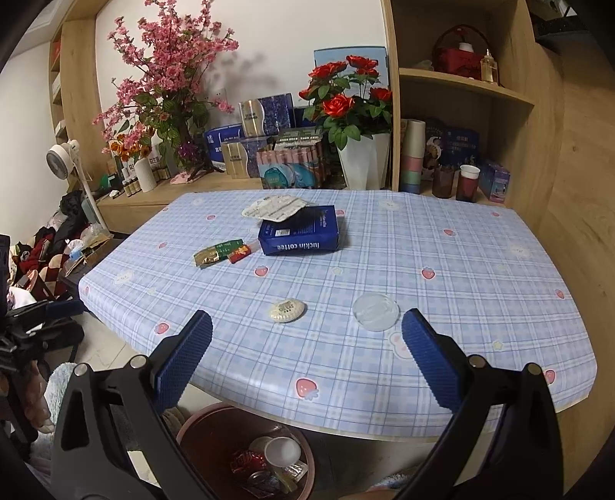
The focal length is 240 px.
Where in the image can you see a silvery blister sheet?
[275,207]

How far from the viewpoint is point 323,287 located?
0.379 m

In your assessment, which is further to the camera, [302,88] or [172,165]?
[172,165]

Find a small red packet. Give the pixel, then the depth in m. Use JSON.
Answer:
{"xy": [240, 254], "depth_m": 0.457}

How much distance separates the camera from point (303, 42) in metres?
0.711

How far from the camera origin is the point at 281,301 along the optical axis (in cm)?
36.1

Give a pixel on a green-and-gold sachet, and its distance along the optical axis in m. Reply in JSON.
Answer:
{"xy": [217, 252], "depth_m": 0.460}

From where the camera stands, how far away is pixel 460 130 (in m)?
0.669

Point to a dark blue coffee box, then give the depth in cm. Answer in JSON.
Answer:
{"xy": [301, 230], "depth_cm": 44.7}

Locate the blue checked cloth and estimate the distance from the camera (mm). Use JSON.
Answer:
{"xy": [461, 269], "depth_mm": 368}

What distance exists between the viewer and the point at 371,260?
16.54 inches

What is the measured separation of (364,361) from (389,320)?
0.240ft

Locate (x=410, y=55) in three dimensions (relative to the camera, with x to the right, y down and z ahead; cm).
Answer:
(37.6, -70.3, 59.4)

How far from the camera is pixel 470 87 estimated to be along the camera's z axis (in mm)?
439

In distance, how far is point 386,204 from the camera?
584 mm

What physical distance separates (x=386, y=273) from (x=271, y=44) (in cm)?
103.6

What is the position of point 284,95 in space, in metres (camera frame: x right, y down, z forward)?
(-0.087, -0.553, 0.743)

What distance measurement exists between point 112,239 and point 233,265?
0.993 metres

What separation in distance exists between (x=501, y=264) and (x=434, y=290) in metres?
0.185

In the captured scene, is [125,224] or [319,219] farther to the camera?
[125,224]

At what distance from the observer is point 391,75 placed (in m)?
0.448

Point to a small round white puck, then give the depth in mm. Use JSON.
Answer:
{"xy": [287, 310], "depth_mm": 331}

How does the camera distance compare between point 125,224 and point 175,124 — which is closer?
point 175,124
